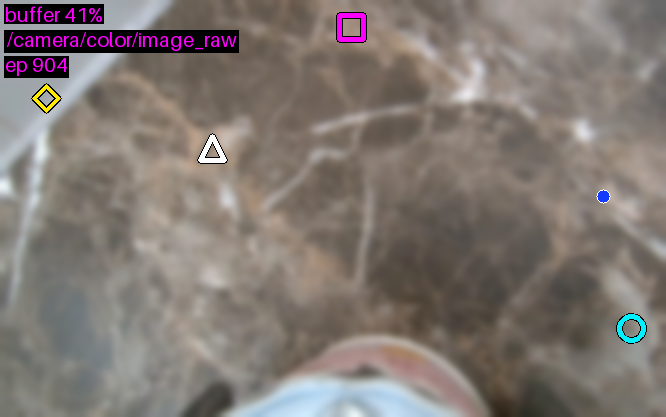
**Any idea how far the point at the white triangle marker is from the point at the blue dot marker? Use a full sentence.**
As the crow flies, the point at the white triangle marker to the point at the blue dot marker is 15 centimetres.

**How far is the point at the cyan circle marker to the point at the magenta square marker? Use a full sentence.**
The point at the magenta square marker lies at a distance from the point at the cyan circle marker of about 14 centimetres.

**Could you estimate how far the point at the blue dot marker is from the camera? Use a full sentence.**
The camera sees the point at the blue dot marker at a depth of 11 centimetres.

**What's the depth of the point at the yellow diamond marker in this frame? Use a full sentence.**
In camera coordinates, the point at the yellow diamond marker has a depth of 22 centimetres.

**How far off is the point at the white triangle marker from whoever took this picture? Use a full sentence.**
The point at the white triangle marker has a depth from the camera of 14 centimetres.

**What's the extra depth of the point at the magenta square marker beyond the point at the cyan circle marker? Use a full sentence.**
Taking the point at the cyan circle marker as the reference, the point at the magenta square marker is farther away by 5 centimetres.

